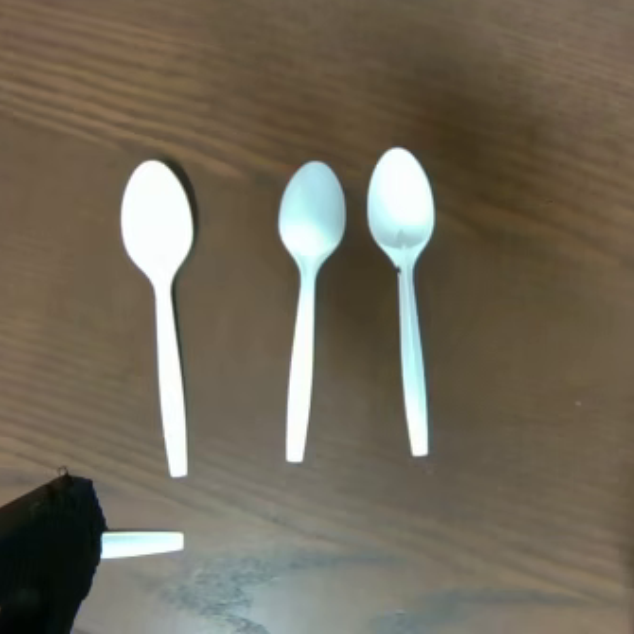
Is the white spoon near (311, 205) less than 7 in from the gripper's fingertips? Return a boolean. false
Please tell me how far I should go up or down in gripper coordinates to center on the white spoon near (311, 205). 1.4 in down
